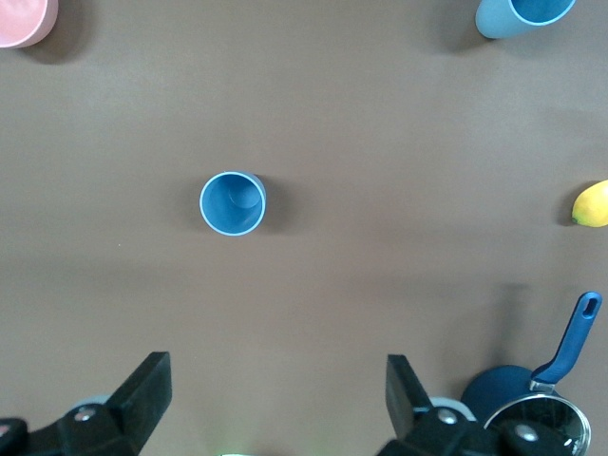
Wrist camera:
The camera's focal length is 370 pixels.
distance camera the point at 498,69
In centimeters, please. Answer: 50.8 centimeters
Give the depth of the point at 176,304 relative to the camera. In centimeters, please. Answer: 59.0 centimeters
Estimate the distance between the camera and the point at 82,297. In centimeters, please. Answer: 58.5 centimeters
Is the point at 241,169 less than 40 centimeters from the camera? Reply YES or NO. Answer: NO
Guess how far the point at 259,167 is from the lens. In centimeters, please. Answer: 53.7 centimeters
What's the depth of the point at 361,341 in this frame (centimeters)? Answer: 61.1 centimeters
